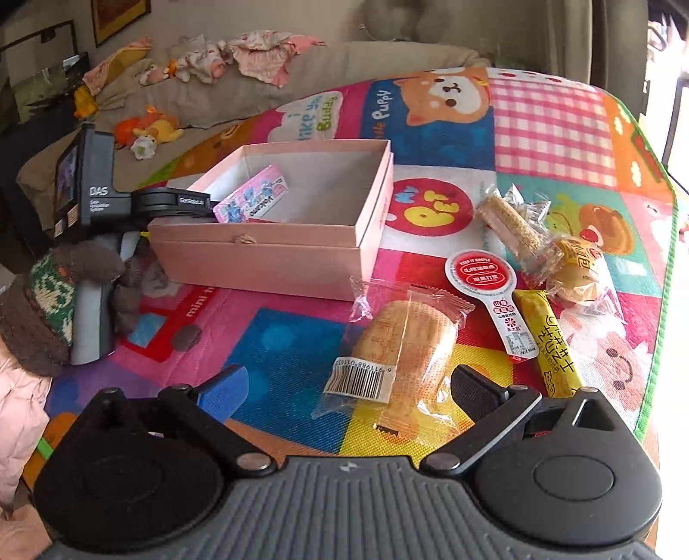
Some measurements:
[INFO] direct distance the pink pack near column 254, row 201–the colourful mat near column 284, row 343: 20 cm.
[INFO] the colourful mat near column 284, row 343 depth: 23 cm.
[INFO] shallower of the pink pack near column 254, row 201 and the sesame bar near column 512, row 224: The sesame bar.
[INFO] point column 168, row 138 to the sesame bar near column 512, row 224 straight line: 135 cm.
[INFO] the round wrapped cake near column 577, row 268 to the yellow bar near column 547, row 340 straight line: 8 cm.
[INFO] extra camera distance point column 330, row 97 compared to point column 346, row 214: 12 cm.
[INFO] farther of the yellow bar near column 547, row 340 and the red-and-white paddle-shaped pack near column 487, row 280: The red-and-white paddle-shaped pack.
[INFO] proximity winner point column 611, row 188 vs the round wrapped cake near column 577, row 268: The round wrapped cake near column 577, row 268.
